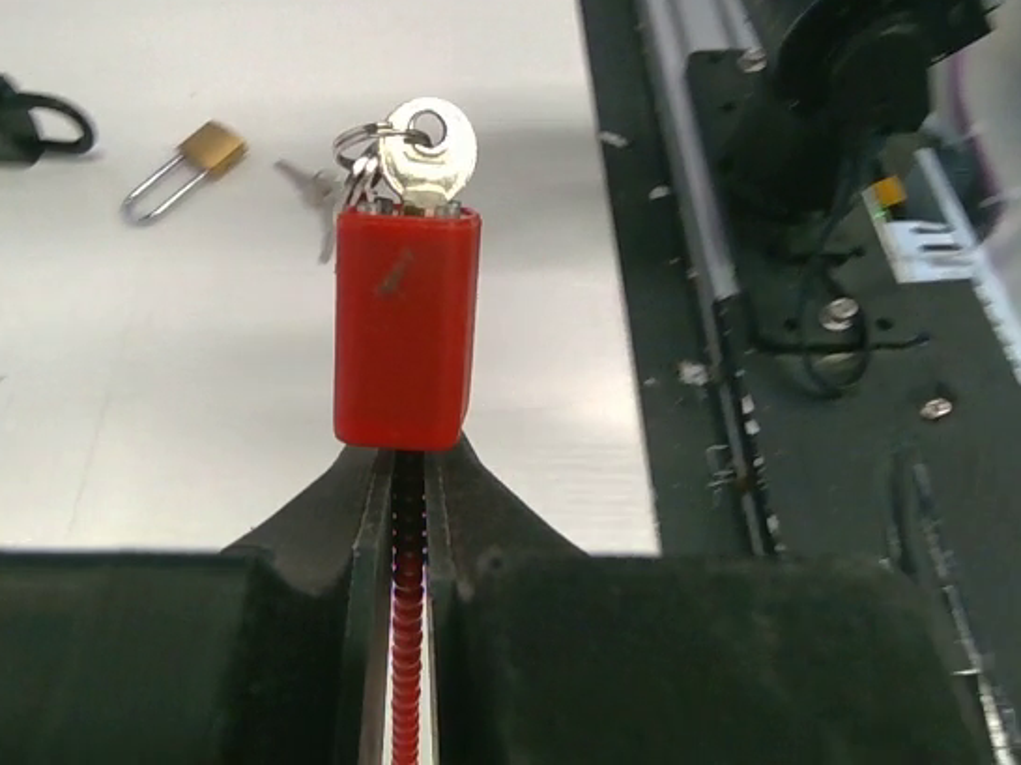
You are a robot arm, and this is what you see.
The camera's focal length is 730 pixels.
**Question:** narrower than 3.7 cm, the silver key at [429, 174]? Format: JSON
**Answer:** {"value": true}

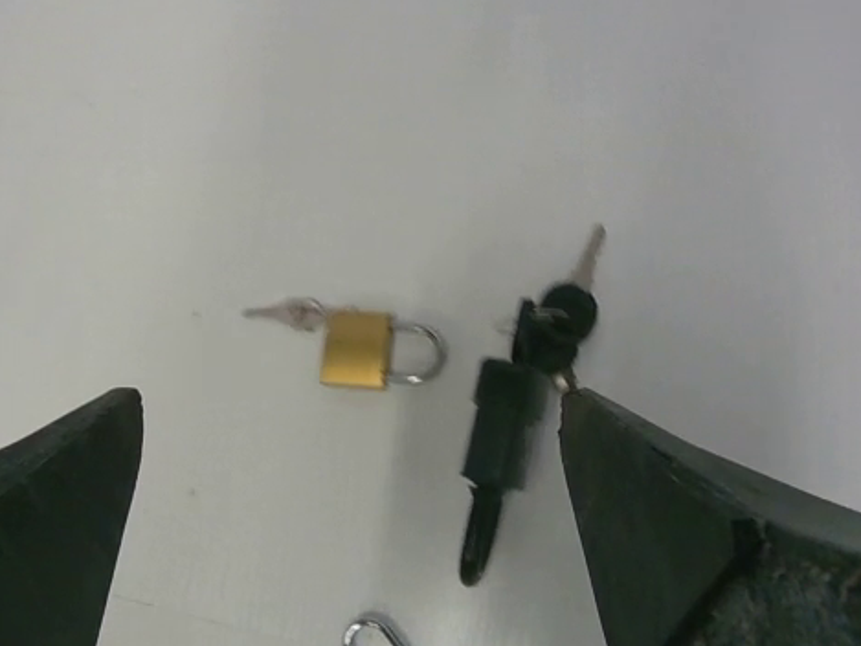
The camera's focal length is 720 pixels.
**Question:** narrower than 2 cm, the brass padlock at [358, 340]? Format: JSON
**Answer:** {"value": false}

